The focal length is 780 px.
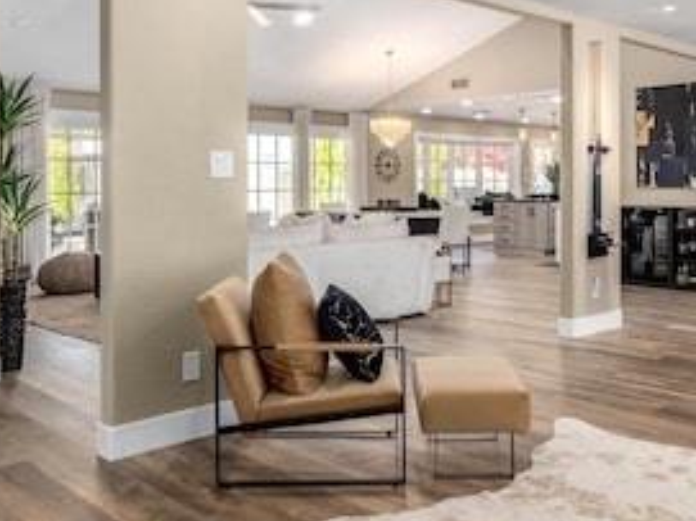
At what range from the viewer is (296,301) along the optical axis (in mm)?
3373

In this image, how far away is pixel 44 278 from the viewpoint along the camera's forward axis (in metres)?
8.32

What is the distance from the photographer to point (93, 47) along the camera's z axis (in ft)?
27.9

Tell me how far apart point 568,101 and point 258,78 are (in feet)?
18.6

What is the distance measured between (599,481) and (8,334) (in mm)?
3756

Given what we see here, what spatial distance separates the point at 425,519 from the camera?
294 centimetres

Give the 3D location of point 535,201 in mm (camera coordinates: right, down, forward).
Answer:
(3079, -1000, 12591)

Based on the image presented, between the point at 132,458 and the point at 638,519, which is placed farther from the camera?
the point at 132,458

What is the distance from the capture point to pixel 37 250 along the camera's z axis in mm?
9642

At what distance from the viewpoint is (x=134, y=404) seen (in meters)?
3.65

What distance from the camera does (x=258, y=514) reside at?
9.91ft

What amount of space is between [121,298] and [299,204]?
8.77 metres

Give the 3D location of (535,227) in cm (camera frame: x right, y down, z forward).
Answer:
(309, -58, 1268)

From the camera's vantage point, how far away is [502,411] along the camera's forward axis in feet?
10.7

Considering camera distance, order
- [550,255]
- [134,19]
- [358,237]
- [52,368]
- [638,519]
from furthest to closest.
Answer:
[550,255]
[358,237]
[52,368]
[134,19]
[638,519]

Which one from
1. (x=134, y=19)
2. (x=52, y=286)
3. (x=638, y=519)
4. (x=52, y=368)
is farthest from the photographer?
(x=52, y=286)

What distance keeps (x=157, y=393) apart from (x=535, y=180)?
1325 centimetres

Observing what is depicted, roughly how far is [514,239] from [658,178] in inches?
160

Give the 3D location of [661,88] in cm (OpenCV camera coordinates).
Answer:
(369, -204, 885)

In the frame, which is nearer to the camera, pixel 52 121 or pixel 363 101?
pixel 52 121

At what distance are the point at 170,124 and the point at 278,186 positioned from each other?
8.50 meters

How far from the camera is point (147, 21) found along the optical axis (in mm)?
3522

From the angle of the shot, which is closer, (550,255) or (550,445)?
(550,445)
